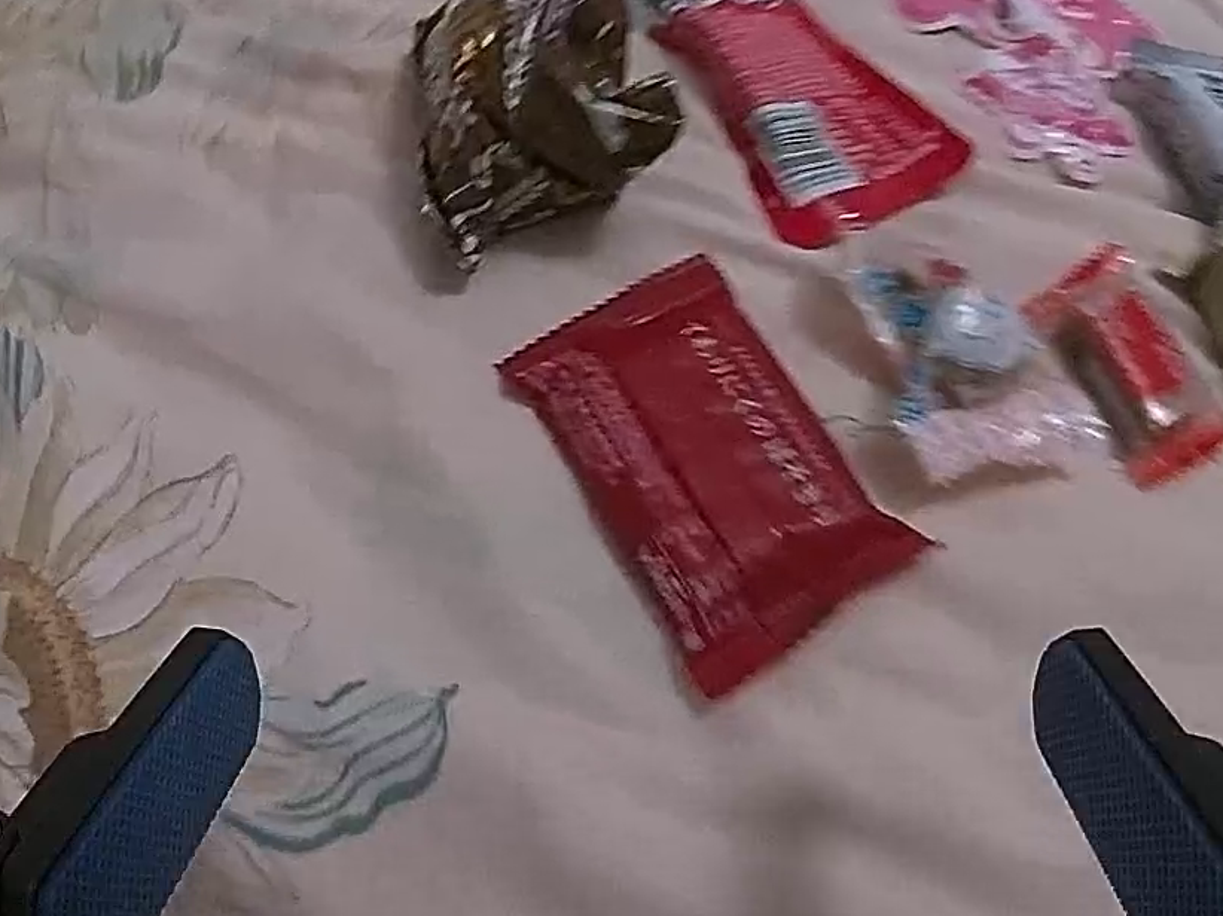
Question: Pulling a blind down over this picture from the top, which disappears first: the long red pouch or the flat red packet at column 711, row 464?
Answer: the long red pouch

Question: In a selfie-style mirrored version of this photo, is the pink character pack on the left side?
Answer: yes

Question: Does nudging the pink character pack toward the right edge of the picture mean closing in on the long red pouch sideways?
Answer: no

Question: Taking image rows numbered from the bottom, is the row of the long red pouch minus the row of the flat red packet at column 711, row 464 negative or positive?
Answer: positive

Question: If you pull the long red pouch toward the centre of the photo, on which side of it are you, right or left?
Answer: left

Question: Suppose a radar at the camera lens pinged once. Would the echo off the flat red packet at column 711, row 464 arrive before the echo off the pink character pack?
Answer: yes

